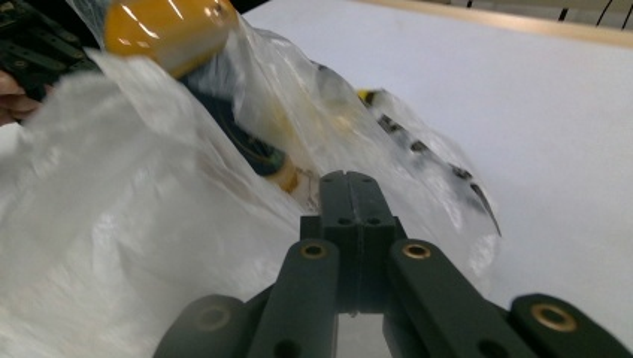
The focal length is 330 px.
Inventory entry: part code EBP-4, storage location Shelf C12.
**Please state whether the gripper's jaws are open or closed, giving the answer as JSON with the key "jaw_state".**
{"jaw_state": "closed"}

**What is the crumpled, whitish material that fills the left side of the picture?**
Translucent plastic sheeting or a bag

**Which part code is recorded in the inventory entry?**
EBP-4

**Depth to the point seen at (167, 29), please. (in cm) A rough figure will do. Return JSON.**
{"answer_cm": 12}

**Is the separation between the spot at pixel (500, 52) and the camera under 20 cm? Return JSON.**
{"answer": false}

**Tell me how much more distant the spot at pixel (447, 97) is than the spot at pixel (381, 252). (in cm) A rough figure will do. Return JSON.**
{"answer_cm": 18}

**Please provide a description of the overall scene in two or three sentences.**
A dark gripper extends from the bottom of the view over a pale work surface. Beyond it lies crumpled, translucent plastic with yellow-orange and dark items in or beside it. Part of a hand and a dark device are visible at the left edge.

